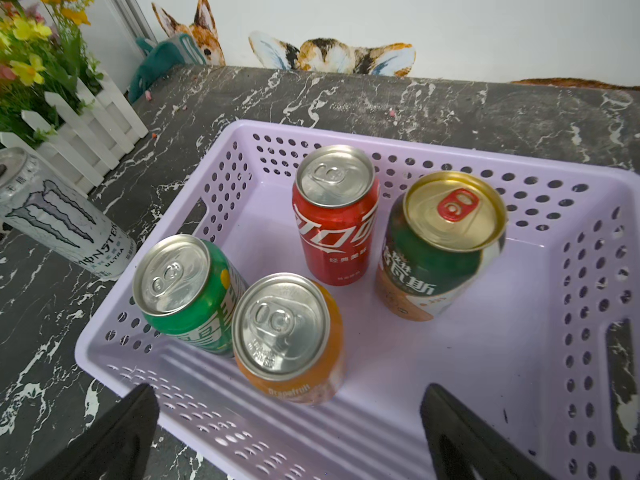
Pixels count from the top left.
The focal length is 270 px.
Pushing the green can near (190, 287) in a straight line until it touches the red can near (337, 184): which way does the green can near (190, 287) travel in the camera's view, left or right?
Right.
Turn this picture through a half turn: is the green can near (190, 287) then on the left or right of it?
Right.
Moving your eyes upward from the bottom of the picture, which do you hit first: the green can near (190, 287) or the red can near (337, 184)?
The green can.
